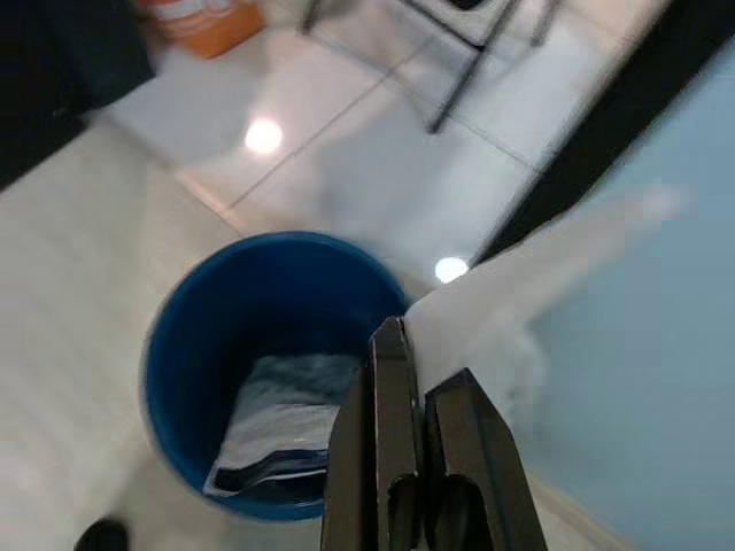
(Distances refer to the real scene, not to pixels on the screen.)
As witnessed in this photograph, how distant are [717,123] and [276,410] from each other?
1.741 feet

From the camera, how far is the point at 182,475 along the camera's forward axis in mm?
438

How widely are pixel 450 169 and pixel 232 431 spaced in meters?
0.66

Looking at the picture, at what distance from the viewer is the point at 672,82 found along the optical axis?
0.600 ft

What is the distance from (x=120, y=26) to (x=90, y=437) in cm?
71.4

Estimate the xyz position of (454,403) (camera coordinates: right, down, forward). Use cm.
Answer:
(1.4, 2.1, 7.6)

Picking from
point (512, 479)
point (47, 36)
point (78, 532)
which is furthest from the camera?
point (47, 36)

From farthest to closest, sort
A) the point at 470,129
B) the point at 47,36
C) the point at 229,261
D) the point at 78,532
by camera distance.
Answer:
1. the point at 470,129
2. the point at 47,36
3. the point at 78,532
4. the point at 229,261

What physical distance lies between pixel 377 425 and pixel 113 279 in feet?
2.85

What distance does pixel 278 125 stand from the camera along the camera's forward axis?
3.196 ft

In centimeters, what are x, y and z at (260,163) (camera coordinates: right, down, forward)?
(-21.5, -21.6, 93.3)

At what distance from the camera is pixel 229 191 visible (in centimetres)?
90.2

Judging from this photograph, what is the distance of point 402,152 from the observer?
0.98 m

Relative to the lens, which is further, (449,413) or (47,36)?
(47,36)

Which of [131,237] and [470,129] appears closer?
[131,237]

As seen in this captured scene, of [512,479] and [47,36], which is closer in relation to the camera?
[512,479]

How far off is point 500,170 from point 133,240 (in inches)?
28.66

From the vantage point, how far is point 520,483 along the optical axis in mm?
68

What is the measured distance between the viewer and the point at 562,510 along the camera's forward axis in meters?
0.70

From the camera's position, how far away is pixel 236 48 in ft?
3.43

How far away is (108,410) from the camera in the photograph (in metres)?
0.72

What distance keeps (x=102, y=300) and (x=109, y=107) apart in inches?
16.15

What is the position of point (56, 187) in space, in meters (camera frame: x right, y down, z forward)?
(-0.578, -0.156, 0.867)
